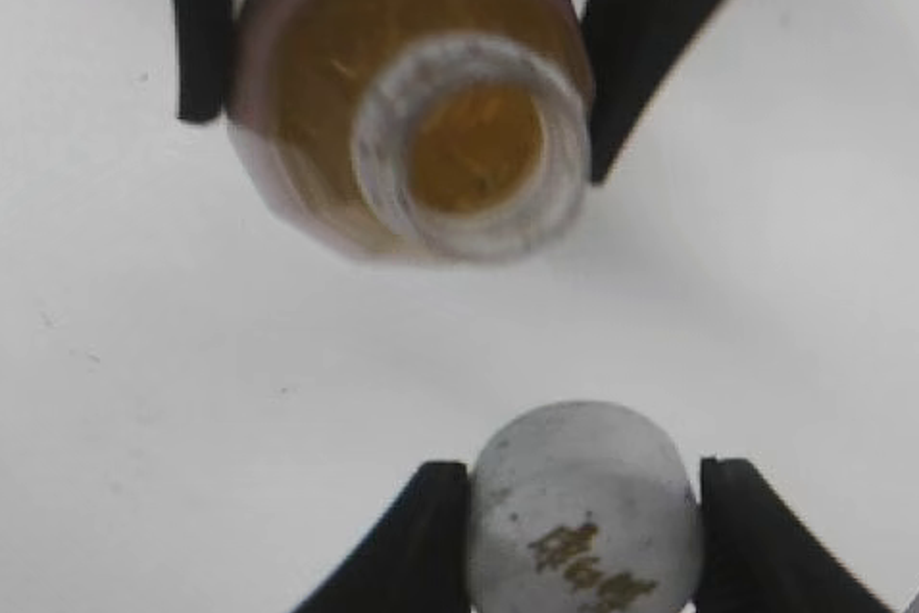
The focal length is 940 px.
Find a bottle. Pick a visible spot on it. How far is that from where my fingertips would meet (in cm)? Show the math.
Where the fingertips would meet: at (588, 535), depth: about 12.1 cm
Bottle: at (354, 2), depth: about 13.7 cm
Ahead = object depth - fingertip depth = 13.7 - 12.1 = 1.6 cm
Right of the fingertips: about -3.4 cm
Down from the fingertips: about -7.4 cm
Total distance = sqrt(ahead^2 + right^2 + down^2) = sqrt(1.6^2 + (-3.4)^2 + (-7.4)^2) = 8.3 cm
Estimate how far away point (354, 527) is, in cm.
37.5
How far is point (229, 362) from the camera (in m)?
0.33
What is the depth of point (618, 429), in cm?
11.8
